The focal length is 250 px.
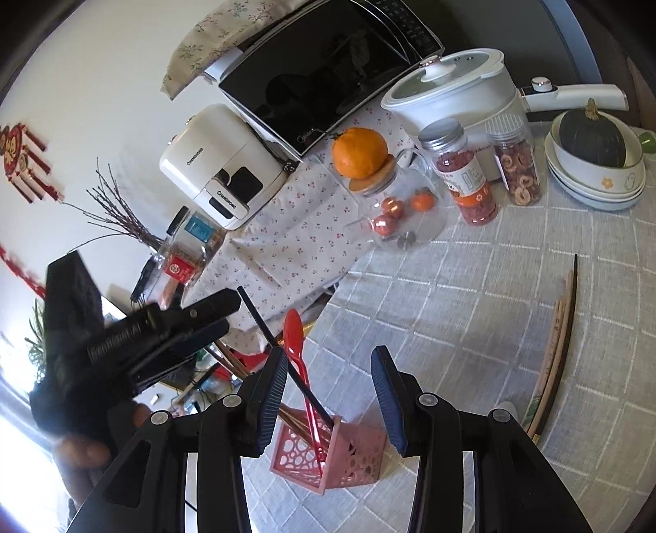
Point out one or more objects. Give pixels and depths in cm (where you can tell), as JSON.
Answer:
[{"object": "microwave", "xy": [328, 74], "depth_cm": 36.9}, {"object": "orange", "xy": [360, 153], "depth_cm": 28.9}, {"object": "pink lattice holder", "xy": [332, 455], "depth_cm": 18.2}, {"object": "air fryer", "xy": [222, 164], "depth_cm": 48.4}, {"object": "white pot", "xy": [451, 90], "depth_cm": 21.0}, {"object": "black chopstick", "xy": [305, 389]}]

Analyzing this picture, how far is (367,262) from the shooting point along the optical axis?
436 millimetres

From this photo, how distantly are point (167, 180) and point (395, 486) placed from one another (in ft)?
3.239

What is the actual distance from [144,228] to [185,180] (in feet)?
1.249

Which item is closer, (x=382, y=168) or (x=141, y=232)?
(x=382, y=168)

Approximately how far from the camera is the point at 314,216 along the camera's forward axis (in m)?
0.601

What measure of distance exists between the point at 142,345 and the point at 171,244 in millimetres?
620

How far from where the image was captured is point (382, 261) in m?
0.412

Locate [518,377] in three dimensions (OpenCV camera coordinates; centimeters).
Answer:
(18.5, 8.8, 18.5)

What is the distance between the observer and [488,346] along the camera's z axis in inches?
8.88

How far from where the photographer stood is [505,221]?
0.276 meters

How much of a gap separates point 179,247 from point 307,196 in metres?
0.383

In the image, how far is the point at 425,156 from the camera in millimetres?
352

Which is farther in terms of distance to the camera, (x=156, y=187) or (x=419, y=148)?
(x=156, y=187)

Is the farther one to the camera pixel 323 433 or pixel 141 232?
pixel 141 232

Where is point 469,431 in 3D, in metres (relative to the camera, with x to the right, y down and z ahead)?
(0.046, 0.047, 0.064)

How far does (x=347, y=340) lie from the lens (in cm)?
37.5

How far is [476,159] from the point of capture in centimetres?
24.2
